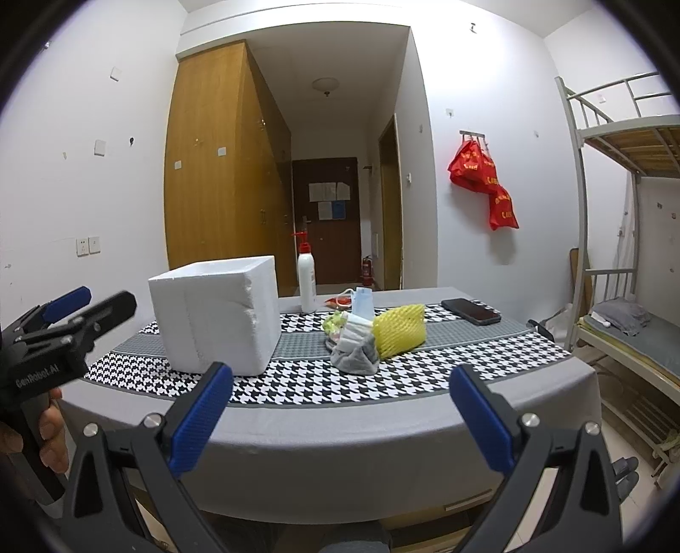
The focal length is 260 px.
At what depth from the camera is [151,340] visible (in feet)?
1.581

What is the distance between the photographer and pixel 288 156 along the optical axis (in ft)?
11.434

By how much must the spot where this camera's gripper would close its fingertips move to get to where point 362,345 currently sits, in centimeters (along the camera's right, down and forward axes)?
(3.0, 4.2, 23.4)

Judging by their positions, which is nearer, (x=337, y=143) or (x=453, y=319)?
(x=453, y=319)

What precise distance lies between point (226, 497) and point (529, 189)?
85.91 inches

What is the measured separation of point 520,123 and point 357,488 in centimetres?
225.5

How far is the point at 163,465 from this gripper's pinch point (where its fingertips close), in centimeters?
9.8

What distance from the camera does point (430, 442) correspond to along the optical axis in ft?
0.774

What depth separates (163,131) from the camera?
4.267 feet

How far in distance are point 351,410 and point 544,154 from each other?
2254mm

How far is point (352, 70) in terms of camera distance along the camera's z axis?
1905 mm

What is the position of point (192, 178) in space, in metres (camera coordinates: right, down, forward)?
(-1.011, -0.755, 1.455)

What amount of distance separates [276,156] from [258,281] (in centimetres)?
286.9

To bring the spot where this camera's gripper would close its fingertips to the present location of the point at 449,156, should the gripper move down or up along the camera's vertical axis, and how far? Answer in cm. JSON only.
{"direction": "up", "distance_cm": 87.2}

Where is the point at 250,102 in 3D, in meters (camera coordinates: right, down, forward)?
(-0.715, -1.478, 1.582)

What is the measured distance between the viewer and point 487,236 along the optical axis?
150.4 centimetres

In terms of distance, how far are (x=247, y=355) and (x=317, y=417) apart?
14.2cm

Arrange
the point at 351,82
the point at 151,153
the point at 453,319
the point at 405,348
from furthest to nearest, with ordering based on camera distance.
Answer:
the point at 351,82
the point at 151,153
the point at 453,319
the point at 405,348

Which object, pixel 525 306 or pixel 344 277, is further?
pixel 344 277

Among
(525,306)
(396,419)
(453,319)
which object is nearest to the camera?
(396,419)

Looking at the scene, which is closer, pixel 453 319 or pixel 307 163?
pixel 453 319

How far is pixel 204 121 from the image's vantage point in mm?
1354

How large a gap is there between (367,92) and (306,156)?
64.43 inches

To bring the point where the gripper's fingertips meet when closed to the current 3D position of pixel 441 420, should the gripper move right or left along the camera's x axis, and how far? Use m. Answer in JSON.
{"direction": "right", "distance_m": 0.112}

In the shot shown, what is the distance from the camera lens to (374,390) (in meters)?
0.322

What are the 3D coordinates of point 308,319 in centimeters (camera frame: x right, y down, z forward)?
(-7.3, 6.9, 59.7)

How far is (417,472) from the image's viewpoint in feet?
0.780
